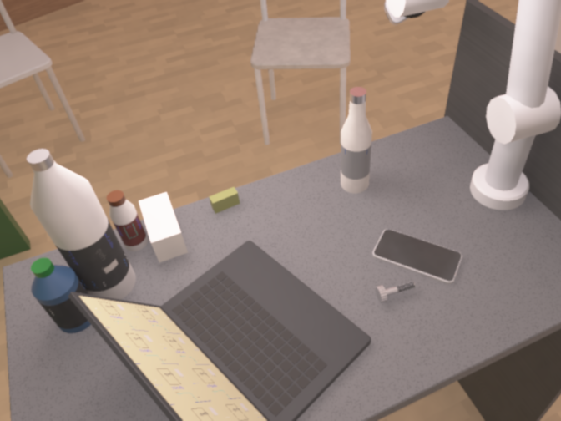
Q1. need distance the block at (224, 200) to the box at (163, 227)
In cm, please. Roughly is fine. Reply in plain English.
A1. It's about 14 cm.

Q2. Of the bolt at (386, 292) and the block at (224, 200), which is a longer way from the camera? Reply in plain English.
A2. The block, by depth.

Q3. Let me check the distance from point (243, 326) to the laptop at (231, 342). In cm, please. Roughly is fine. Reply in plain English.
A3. Approximately 3 cm.

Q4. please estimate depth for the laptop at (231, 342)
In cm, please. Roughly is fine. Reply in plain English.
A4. Looks like 84 cm.

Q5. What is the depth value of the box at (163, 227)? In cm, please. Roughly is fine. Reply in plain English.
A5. Somewhere near 95 cm.

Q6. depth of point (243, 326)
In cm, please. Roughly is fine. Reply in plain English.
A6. That's 85 cm.

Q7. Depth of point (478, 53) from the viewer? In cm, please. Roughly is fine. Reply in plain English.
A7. Depth: 103 cm.

